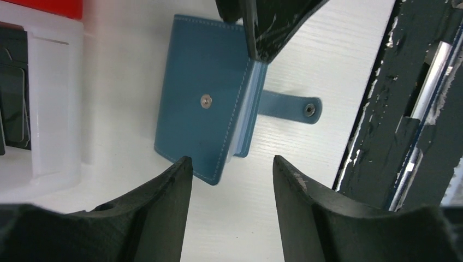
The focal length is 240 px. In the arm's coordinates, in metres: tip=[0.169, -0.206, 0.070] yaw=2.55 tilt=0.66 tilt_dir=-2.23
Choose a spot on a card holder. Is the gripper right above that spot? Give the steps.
Card holder: at (214, 96)
Going straight down, the gripper lands at: (231, 159)
Offset right in the picture ~ -0.010 m
Offset up in the picture ~ 0.039 m
Picture right, in the arm's axes = (cos(yaw), sin(yaw)) = (cos(2.55), sin(2.55)) = (-0.830, 0.558)
Picture up, in the arm's axes = (-sin(yaw), cos(yaw)) = (-0.558, -0.830)
Move = offset right * picture right + offset up * picture up = -0.010 * (-0.830, 0.558) + 0.039 * (-0.558, -0.830) = (-0.013, -0.038) m
New position = tip + move = (0.169, -0.206) + (-0.013, -0.038) = (0.156, -0.244) m
Distance to move = sqrt((-0.013)**2 + (-0.038)**2) = 0.040 m
Lined up (within 0.02 m)? 0.040 >= 0.02, so no
